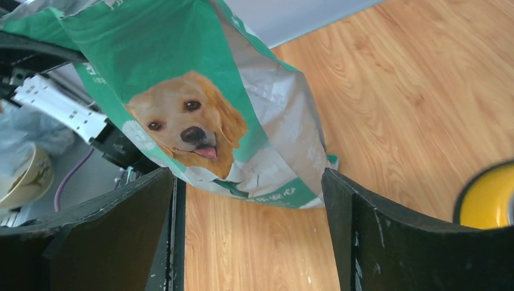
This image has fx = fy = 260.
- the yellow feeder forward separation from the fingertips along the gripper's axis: 2.4 in
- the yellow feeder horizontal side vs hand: right
